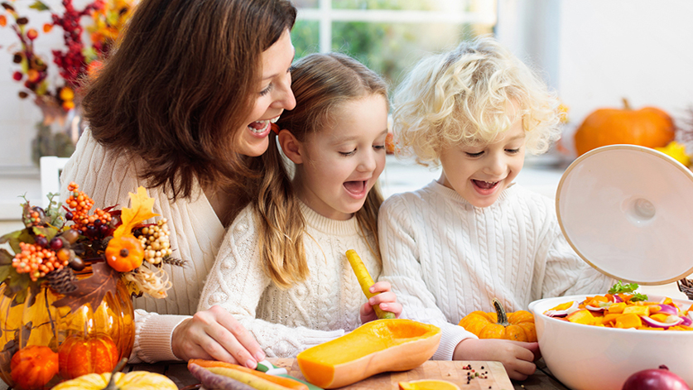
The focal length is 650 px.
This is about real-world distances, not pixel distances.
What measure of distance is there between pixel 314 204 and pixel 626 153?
59cm

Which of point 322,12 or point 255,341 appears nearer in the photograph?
point 255,341

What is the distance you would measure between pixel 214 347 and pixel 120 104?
463 mm

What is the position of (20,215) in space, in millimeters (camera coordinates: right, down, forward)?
(-943, 60, 1847)

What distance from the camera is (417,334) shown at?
3.06 ft

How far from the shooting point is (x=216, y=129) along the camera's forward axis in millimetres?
1105

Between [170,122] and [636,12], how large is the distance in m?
2.19

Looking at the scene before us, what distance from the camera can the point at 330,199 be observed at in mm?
1252

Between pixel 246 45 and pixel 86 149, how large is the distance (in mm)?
441

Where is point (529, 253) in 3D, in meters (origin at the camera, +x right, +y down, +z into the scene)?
(0.36, 0.12, 1.29)

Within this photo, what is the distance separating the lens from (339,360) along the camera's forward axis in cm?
84

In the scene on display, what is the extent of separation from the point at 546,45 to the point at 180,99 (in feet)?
6.66

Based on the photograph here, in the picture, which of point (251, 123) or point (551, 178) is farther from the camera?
point (551, 178)

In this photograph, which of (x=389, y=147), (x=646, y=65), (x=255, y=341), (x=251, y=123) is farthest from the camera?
(x=646, y=65)

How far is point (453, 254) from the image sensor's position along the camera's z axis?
50.7 inches

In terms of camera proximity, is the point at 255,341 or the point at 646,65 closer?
the point at 255,341

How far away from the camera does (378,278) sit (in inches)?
51.2

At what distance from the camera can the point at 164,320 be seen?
40.5 inches

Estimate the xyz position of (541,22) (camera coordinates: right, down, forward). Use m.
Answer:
(0.82, -0.73, 2.73)

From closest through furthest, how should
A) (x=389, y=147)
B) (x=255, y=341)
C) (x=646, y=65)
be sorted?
1. (x=255, y=341)
2. (x=389, y=147)
3. (x=646, y=65)

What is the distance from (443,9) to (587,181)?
1.87 meters

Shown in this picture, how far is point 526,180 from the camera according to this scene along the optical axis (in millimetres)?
2289

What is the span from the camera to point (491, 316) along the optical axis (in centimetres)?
116
